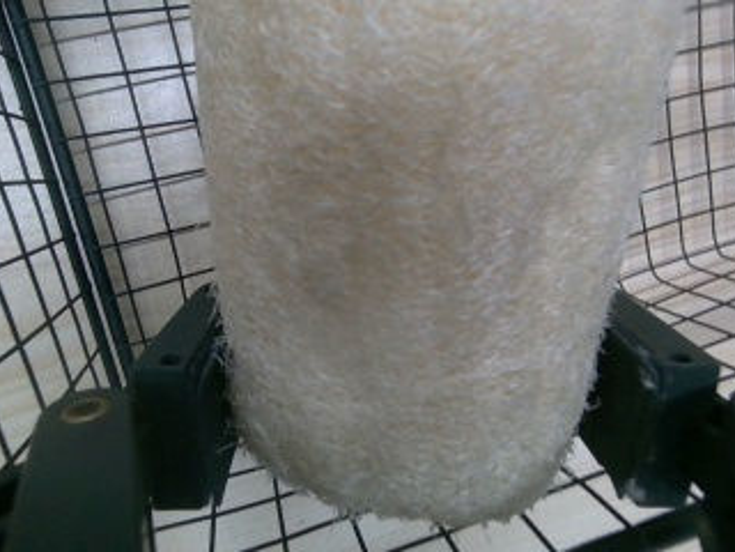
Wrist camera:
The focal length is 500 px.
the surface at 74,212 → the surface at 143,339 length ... 0.036 m
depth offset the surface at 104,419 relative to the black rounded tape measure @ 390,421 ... not found
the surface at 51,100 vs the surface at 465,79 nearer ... the surface at 465,79
